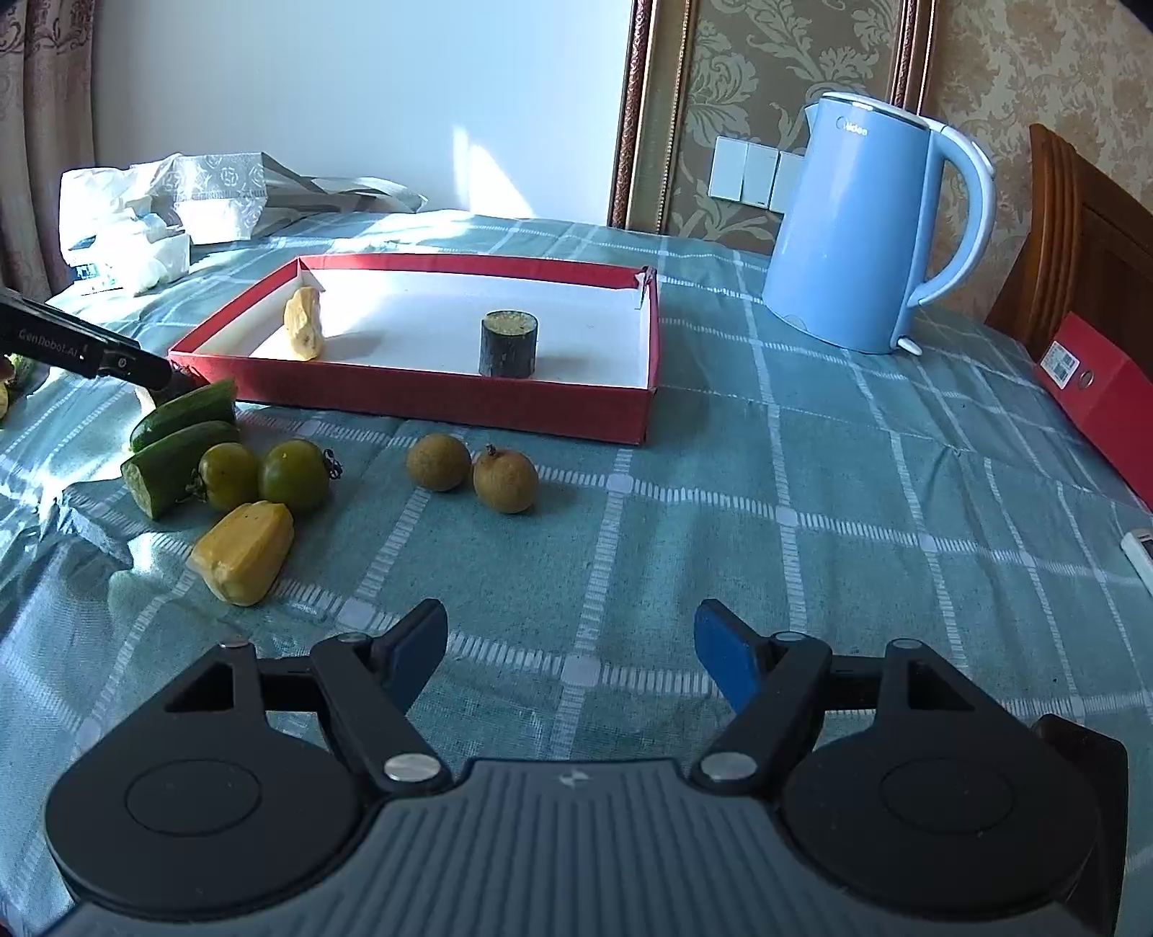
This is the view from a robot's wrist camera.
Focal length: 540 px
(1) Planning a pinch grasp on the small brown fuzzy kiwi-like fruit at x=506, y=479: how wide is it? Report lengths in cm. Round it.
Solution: approx. 3 cm
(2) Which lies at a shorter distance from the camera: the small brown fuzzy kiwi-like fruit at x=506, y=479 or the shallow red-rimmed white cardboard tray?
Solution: the small brown fuzzy kiwi-like fruit
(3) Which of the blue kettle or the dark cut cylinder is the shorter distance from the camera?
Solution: the dark cut cylinder
